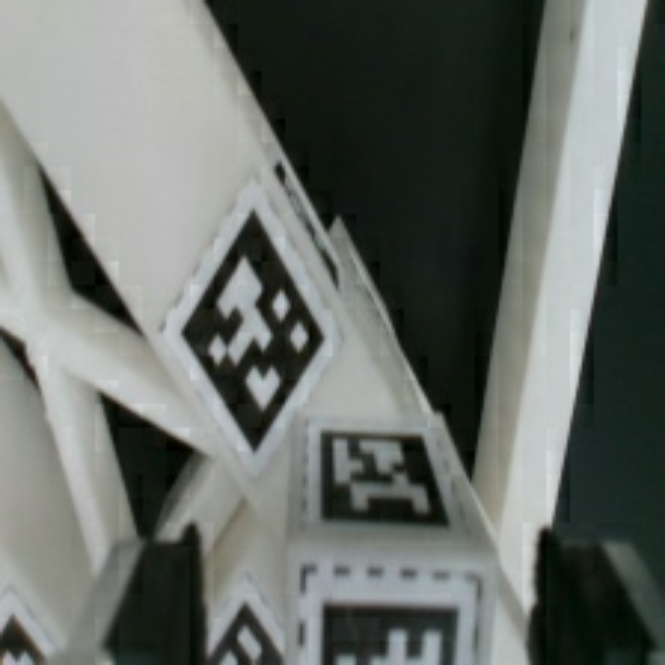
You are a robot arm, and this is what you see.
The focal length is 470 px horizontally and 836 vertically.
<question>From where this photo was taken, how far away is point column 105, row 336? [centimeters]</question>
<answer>10.2 cm</answer>
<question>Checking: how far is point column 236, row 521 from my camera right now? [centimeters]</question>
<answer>10.7 cm</answer>
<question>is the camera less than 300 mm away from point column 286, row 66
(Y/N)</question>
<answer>Y</answer>
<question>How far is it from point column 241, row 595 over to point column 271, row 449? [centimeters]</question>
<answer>2.1 cm</answer>
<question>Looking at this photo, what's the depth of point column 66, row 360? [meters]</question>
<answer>0.100 m</answer>
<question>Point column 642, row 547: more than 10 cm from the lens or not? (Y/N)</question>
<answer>Y</answer>
